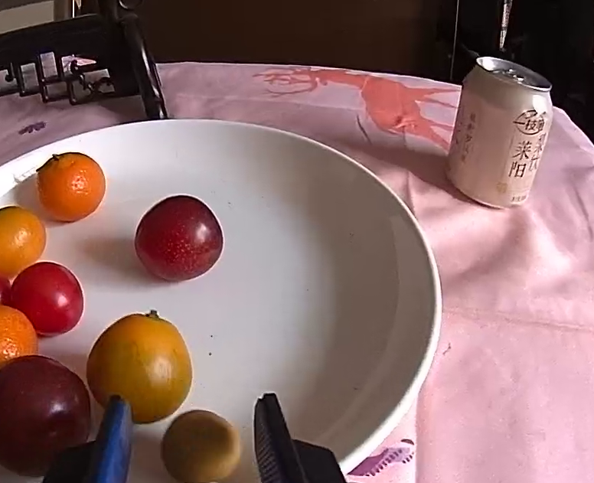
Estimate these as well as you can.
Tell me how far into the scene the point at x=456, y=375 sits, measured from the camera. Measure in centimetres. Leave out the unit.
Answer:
18.9
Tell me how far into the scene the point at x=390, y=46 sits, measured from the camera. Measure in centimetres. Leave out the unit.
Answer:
94.6
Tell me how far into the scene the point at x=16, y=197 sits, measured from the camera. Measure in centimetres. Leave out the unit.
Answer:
24.3
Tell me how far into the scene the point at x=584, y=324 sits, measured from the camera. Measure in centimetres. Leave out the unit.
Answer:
21.2
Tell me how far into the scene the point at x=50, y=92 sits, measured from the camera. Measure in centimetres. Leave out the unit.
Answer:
37.6
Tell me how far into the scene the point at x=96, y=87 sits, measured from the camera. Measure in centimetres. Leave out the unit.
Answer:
38.7
